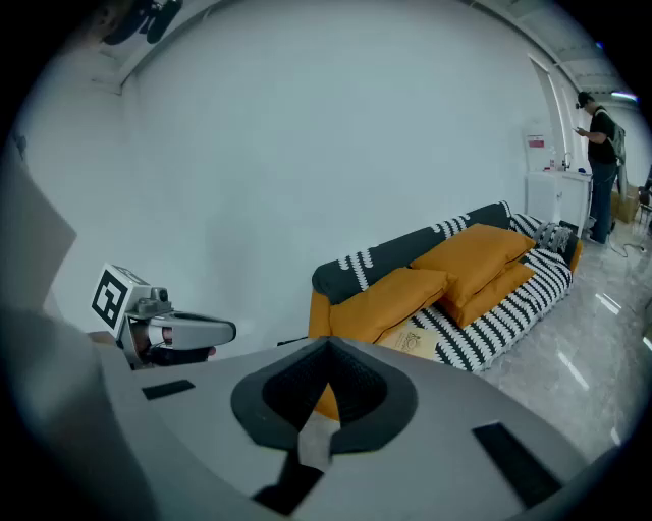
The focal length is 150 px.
Q: Identify whichever of the surface at (x=404, y=306) and the surface at (x=217, y=268) lies farther from the camera.
A: the surface at (x=217, y=268)
Q: Can you tell me whether the pillows at (x=392, y=296) or the surface at (x=403, y=145) is closer to the camera?
A: the pillows at (x=392, y=296)
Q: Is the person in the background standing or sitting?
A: The person is standing.
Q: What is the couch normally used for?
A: It is normally used for sitting or lounging on.
Q: distance between the surface at (x=233, y=220) and the pillows at (x=392, y=296), in inches? Round it.
A: about 35 in
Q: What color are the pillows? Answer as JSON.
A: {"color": "orange"}
